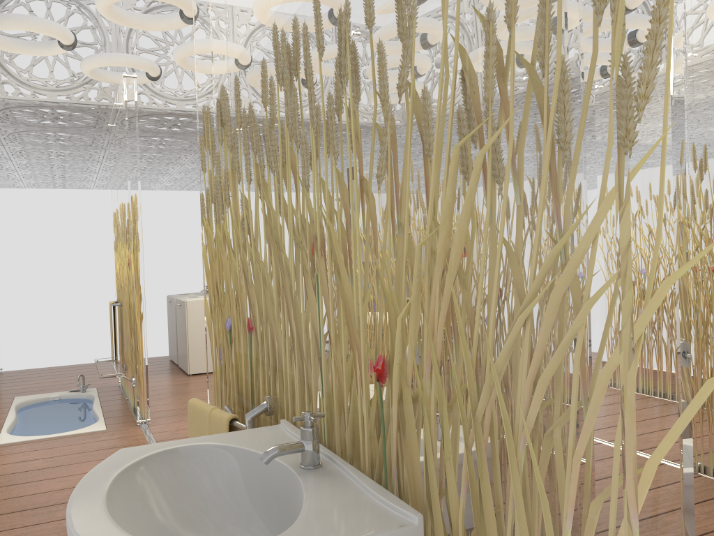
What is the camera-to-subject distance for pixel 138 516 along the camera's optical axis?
107 cm

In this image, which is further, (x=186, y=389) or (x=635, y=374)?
(x=186, y=389)

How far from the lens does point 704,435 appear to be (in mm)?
3174

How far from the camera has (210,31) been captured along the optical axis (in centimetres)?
191

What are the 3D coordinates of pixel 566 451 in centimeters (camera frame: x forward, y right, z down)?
(60, 20, 18)

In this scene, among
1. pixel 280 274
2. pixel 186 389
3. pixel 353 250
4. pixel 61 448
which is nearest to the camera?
pixel 353 250

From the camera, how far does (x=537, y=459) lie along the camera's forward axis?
2.08 ft

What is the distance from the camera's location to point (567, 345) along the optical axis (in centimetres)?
59

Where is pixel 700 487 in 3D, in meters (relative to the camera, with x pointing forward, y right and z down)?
(3.05, 1.70, 1.08)

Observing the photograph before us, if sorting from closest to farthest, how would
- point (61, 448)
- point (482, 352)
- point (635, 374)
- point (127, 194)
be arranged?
1. point (635, 374)
2. point (482, 352)
3. point (61, 448)
4. point (127, 194)

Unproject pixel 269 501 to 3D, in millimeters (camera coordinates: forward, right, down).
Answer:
(1163, -165, 439)

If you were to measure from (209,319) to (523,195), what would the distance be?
5.31 feet

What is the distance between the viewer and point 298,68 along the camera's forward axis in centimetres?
122

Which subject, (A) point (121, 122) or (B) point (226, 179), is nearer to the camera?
(B) point (226, 179)

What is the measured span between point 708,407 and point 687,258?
3068 mm

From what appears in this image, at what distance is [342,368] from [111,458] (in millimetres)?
495

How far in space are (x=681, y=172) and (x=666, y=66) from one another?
0.31ft

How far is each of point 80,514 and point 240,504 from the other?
13.3 inches

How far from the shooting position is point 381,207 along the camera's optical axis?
0.93m

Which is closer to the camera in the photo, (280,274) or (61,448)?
(280,274)

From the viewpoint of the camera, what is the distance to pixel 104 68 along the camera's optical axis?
6.27 metres

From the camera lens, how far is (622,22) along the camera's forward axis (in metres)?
0.53

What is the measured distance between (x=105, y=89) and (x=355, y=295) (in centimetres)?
613
